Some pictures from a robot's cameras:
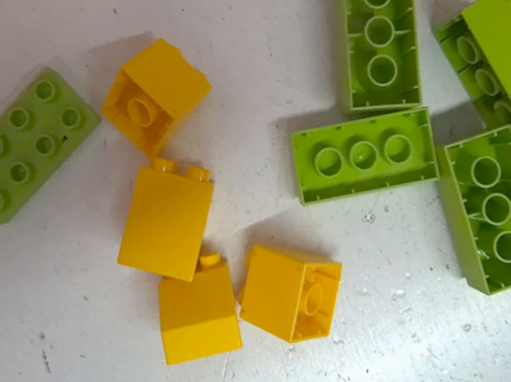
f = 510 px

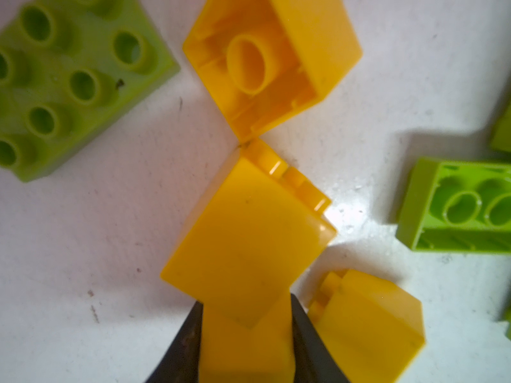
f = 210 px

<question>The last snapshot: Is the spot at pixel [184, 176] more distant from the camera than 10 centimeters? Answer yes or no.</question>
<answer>No.</answer>
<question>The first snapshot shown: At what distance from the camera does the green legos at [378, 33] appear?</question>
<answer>22.5 centimeters.</answer>
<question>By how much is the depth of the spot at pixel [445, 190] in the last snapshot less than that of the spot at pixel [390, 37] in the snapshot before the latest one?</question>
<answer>13.9 centimeters.</answer>
